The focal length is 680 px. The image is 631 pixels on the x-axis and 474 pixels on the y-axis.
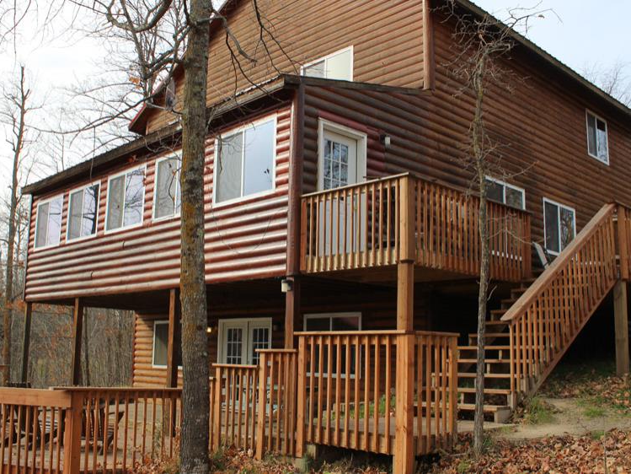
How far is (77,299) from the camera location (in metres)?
16.0

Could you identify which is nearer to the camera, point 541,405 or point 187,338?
point 187,338

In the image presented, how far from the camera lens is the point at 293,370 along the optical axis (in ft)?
28.3

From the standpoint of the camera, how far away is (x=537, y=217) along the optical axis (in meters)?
15.6

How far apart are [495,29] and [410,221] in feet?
26.2

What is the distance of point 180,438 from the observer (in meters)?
7.70

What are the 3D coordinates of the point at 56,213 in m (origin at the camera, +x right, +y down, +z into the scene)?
(-6.66, -0.60, 17.29)

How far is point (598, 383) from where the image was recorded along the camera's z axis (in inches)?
434

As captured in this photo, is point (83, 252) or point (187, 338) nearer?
point (187, 338)

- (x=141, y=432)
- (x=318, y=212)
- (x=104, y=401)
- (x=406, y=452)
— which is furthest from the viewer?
(x=141, y=432)

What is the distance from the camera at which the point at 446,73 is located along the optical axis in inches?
551

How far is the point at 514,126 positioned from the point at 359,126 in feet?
17.9

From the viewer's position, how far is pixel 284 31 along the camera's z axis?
1720 cm

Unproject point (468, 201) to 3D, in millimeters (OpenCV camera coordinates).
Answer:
(2375, -556, 10724)

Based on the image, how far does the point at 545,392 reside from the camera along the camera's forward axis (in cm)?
1071

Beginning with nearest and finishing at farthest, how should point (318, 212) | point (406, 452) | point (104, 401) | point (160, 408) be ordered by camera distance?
point (406, 452)
point (104, 401)
point (318, 212)
point (160, 408)

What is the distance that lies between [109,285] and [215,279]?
4177mm

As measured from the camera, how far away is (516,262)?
11.7 meters

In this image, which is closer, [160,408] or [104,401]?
[104,401]

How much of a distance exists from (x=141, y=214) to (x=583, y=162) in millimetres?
11314

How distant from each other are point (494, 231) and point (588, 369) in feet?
10.9

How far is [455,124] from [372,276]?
485cm

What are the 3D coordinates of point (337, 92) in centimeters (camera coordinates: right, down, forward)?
(36, -237, 1122)
